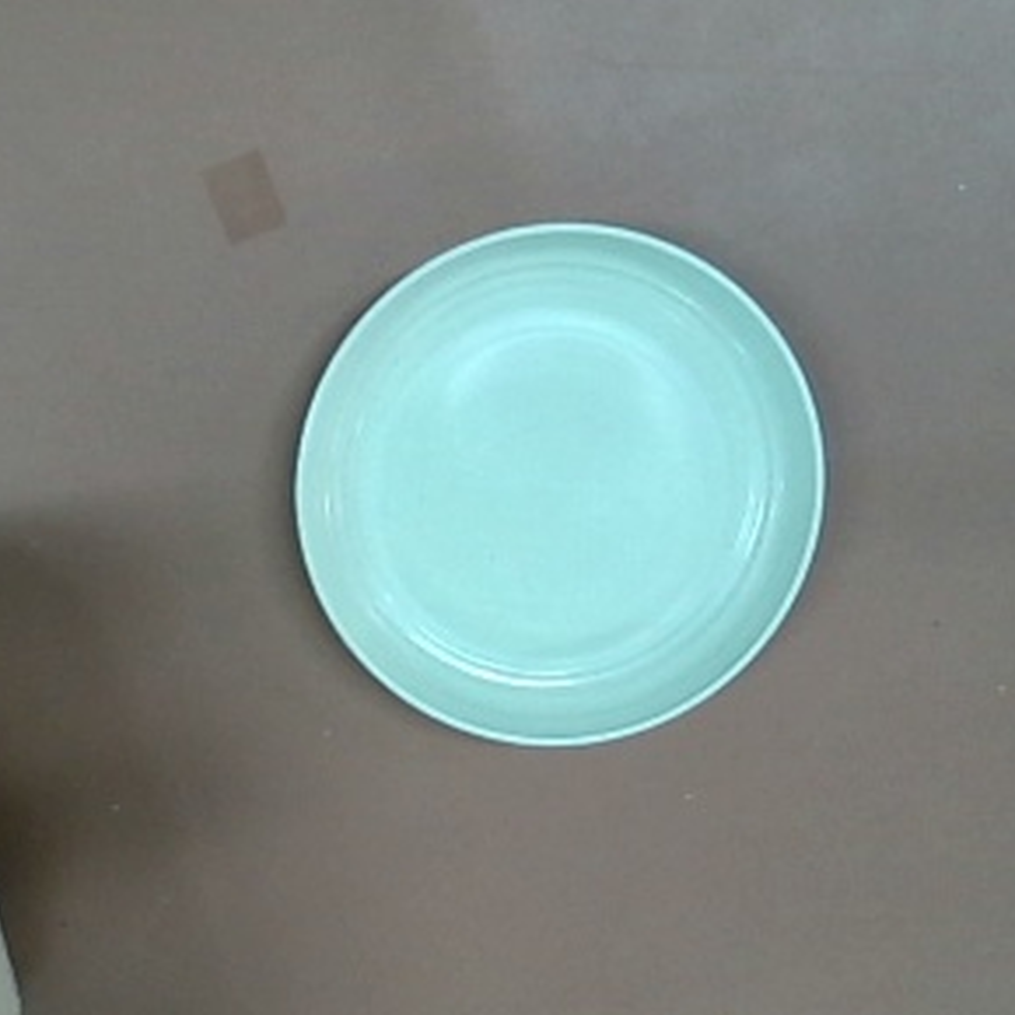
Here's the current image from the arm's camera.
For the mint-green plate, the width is 20 centimeters.
